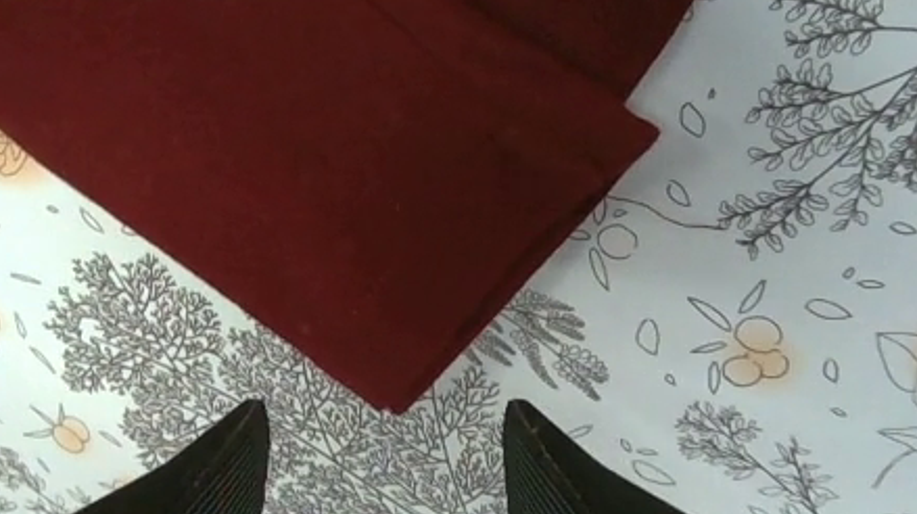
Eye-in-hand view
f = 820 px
Looking at this frame, should the TCP go left to align with the maroon shirt @ <266, 74>?

Yes

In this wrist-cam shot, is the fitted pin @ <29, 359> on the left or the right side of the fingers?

This photo doesn't show any fitted pin.

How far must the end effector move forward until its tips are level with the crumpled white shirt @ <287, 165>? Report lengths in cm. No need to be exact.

The camera can't see the crumpled white shirt from here.

